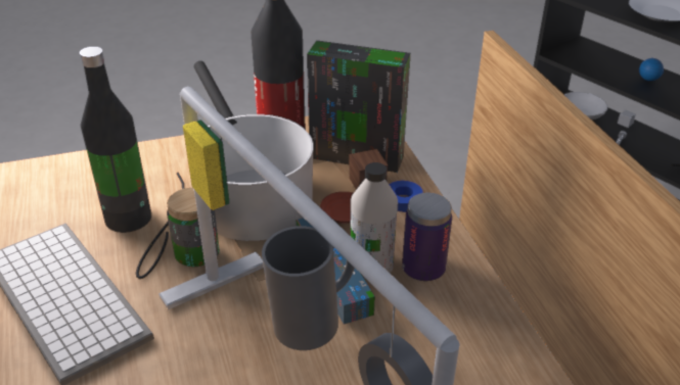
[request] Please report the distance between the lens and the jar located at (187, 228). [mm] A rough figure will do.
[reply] 1075
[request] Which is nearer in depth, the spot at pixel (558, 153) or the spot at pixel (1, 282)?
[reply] spot at pixel (1, 282)
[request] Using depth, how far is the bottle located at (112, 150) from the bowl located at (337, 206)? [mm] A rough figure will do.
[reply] 372
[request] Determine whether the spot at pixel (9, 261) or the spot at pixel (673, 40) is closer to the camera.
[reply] spot at pixel (9, 261)
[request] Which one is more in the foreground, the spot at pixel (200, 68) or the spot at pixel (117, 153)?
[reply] spot at pixel (117, 153)
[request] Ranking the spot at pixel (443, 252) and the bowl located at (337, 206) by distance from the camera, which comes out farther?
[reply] bowl located at (337, 206)
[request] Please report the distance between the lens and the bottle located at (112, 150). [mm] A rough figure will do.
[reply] 1100
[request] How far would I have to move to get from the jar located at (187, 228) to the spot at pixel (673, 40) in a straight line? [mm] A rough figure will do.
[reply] 1480
